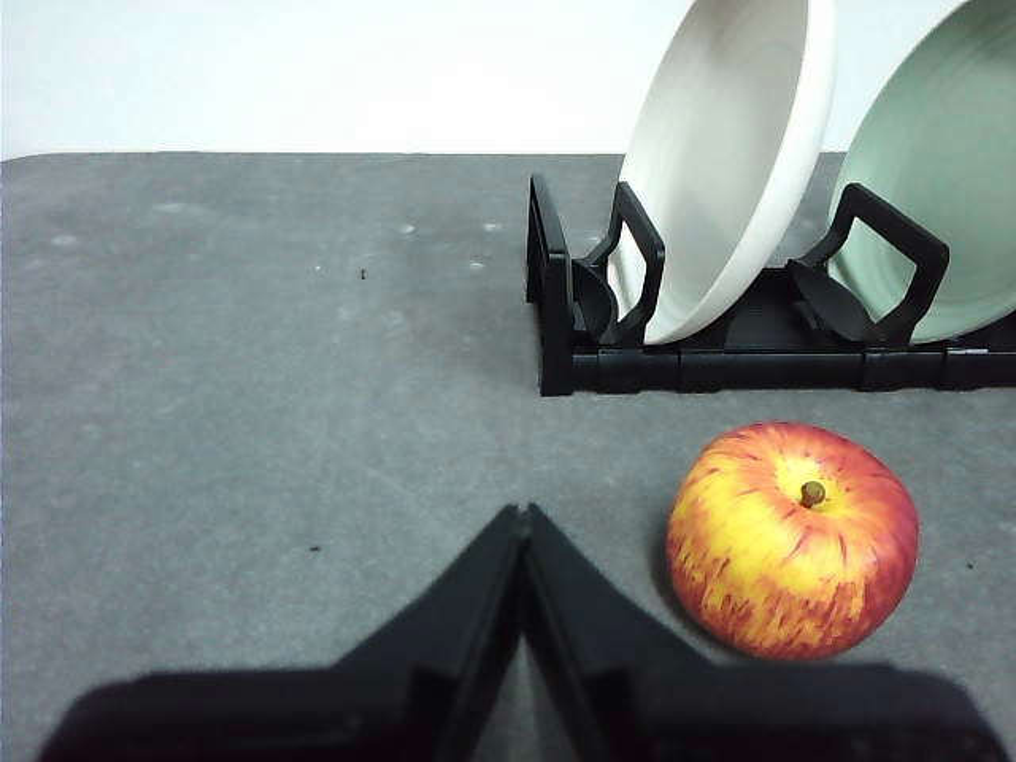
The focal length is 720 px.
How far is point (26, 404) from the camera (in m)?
0.346
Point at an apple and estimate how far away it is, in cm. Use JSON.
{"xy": [791, 531], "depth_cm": 20.8}
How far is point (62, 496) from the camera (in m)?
0.294
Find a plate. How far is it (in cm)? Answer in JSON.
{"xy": [721, 157], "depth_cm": 38.8}
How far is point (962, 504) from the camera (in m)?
0.307
